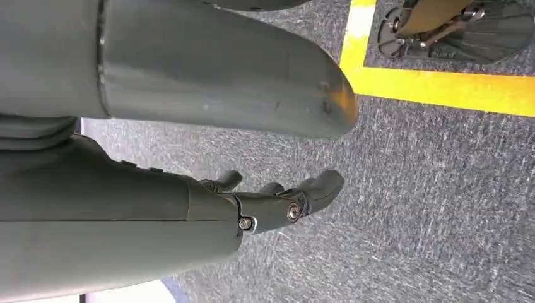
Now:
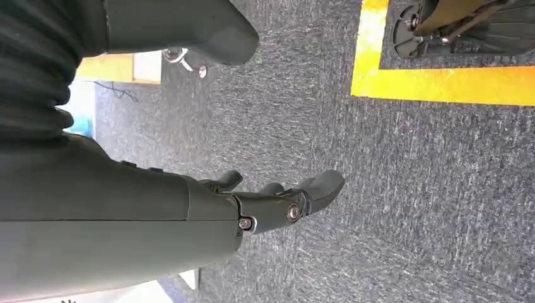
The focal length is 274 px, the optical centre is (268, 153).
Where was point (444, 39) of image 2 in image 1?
[422, 43]
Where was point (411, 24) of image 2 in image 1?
[393, 27]
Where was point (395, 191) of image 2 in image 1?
[370, 183]
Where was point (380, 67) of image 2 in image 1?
[364, 64]
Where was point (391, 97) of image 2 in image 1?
[373, 94]
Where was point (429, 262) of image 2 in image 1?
[395, 250]
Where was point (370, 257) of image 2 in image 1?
[343, 243]
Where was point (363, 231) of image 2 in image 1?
[338, 219]
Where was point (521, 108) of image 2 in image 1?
[486, 113]
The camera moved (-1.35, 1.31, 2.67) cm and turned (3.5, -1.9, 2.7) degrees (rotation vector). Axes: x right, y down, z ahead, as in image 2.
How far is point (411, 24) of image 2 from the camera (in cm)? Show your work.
Match in image 1: (393, 27)
Lens distortion: small
With the camera's turn undone = (393, 27) rotated by (-3.5, 1.9, -2.7) degrees = (395, 39)
Parallax in x = 395 - 411 = -16 px
Pixels from centre = 395 - 268 = 127 px
Depth = (focal length * move right - pixels from centre * move ahead) / parallax = (274 * (-1.35) - 127 * 2.67) / (-16) = (-369.9 - 339.09) / (-16) = -708.99 / (-16) = 44.3 cm
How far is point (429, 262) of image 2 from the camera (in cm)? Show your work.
Match in image 1: (395, 250)
Lens distortion: small
With the camera's turn undone = (395, 250) rotated by (-3.5, 1.9, -2.7) degrees = (414, 264)
Parallax in x = 414 - 429 = -15 px
Pixels from centre = 414 - 268 = 146 px
Depth = (focal length * move right - pixels from centre * move ahead) / parallax = (274 * (-1.35) - 146 * 2.67) / (-15) = (-369.9 - 389.82) / (-15) = -759.72 / (-15) = 50.6 cm
